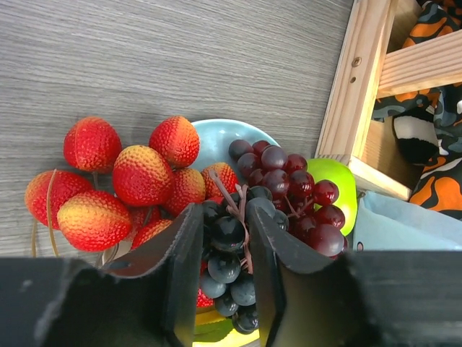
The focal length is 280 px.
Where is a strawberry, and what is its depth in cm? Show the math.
Pixel: (141, 173)
Edges: (112, 176), (173, 176)
Apparent size = 173 − 112 = 61 px
Real size ≈ 3.6 cm
Depth = focal length × real size / apparent size = 280 × 3.6 / 61 = 16.5 cm
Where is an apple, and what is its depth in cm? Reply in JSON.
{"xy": [346, 194], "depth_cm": 23.5}
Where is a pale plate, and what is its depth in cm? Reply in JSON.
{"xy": [224, 137], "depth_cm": 25.8}
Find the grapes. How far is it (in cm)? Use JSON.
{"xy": [292, 188], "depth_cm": 20.8}
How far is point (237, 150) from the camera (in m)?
0.246
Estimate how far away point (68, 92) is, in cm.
19.9
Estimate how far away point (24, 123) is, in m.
0.186
